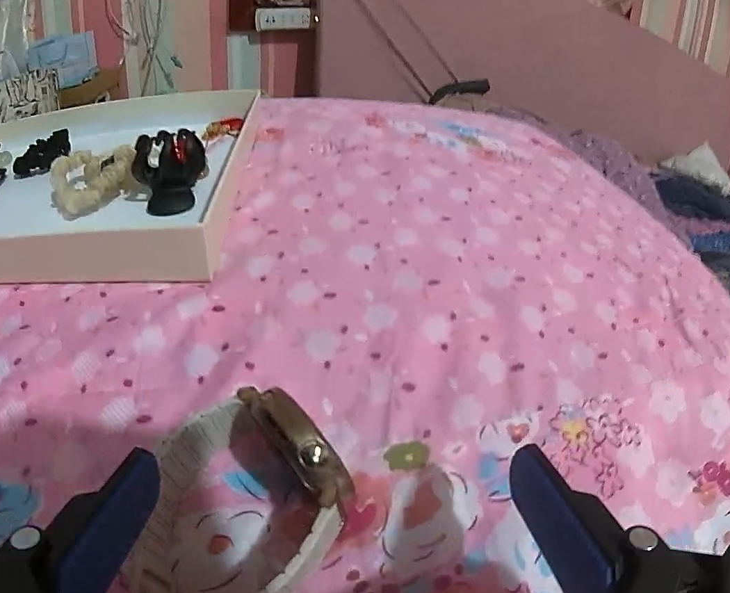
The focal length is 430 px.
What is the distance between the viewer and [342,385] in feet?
0.535

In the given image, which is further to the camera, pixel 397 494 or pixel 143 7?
pixel 143 7

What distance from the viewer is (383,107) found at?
42.4 cm

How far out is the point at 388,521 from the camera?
12.3cm

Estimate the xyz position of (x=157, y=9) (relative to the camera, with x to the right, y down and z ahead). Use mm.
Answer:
(-520, -769, 839)

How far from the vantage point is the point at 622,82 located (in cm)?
115.4

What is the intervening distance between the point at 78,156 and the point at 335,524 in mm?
295

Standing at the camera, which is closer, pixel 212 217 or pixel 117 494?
pixel 117 494

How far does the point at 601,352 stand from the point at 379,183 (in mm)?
175

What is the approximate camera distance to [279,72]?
1.065m

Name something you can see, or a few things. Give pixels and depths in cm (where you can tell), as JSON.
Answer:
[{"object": "watch", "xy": [255, 507], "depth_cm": 12.2}, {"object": "scrunchie", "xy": [81, 183]}, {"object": "tray", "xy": [39, 256], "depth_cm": 17.5}]

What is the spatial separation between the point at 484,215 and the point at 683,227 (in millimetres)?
910

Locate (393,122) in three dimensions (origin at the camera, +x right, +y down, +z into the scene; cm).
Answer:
(2.9, -16.3, 37.8)

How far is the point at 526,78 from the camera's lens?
3.573 feet

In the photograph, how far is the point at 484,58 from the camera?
3.391 ft

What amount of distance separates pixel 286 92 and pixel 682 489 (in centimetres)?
123.5

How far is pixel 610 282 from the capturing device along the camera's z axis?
0.236 meters
